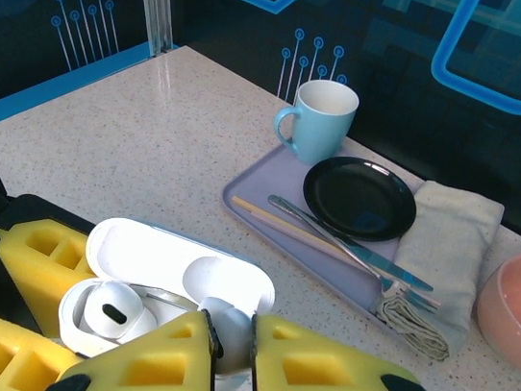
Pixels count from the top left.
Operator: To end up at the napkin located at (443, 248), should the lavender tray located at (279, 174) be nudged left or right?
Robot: right
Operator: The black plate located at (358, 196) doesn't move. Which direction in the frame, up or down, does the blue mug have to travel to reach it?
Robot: down
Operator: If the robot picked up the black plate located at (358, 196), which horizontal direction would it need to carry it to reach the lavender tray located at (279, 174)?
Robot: left
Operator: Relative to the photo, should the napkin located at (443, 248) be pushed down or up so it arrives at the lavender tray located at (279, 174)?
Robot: up
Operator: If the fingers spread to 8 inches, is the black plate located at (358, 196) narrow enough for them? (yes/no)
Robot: Yes.
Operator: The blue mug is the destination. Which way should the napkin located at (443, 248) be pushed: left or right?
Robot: left
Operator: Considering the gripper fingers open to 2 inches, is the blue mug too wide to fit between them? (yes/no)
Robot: Yes.
